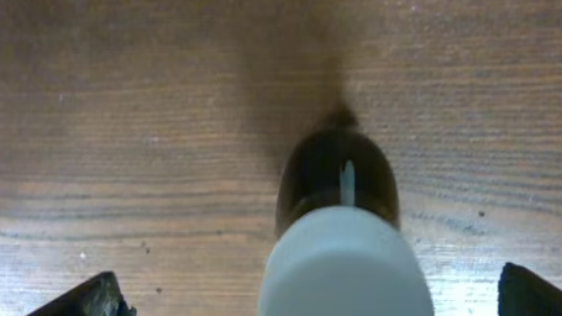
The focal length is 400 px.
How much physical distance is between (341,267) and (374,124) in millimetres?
114

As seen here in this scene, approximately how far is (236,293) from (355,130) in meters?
0.093

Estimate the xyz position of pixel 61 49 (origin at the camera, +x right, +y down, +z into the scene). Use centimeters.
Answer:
(-9.7, -4.8, 17.8)

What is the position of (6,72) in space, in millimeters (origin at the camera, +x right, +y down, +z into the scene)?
(-123, -39, 182)

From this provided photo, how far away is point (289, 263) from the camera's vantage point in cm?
6.7

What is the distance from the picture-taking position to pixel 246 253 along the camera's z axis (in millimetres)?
185

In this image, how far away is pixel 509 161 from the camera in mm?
165

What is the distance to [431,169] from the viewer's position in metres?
0.169

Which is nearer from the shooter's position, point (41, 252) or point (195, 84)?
point (195, 84)

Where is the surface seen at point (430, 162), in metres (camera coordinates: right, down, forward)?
(0.064, 0.002, 0.169)

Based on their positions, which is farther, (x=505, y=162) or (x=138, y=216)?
(x=138, y=216)

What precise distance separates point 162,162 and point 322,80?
80mm

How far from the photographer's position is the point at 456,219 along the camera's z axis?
6.76 inches

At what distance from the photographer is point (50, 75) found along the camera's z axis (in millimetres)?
180

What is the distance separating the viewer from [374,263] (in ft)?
0.206

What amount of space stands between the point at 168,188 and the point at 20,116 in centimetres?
7.6

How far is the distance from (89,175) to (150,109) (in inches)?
1.70

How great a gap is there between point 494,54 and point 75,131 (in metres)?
0.184

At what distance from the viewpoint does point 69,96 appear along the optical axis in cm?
18.1

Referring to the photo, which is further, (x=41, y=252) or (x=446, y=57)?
(x=41, y=252)

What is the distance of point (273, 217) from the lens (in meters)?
0.181
